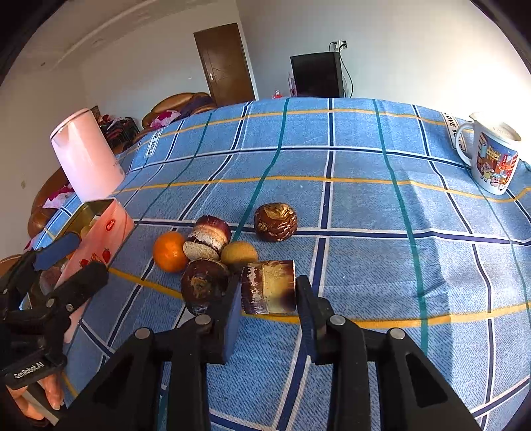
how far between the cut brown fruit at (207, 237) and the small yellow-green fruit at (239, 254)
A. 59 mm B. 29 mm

B. 29 mm

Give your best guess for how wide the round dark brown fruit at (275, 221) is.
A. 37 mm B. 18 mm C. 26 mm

A. 37 mm

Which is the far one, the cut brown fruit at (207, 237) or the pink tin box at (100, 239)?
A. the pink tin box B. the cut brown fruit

A. the pink tin box

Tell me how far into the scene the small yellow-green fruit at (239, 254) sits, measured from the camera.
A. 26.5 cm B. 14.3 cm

B. 14.3 cm

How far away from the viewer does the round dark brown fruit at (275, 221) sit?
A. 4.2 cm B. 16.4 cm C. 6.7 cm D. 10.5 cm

B. 16.4 cm

